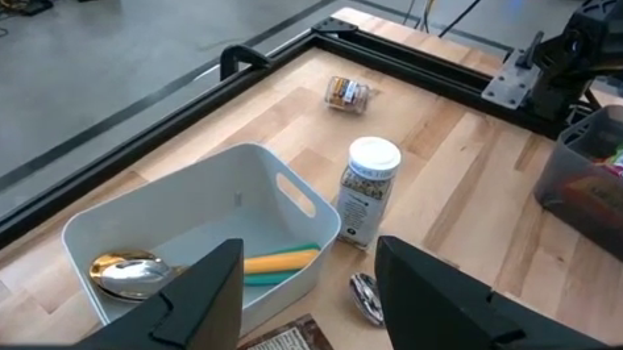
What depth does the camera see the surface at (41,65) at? roughly 212.8 cm
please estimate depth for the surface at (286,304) roughly 37.0 cm
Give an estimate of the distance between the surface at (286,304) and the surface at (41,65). roughly 235.7 cm
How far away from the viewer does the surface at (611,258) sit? roughly 46.1 cm
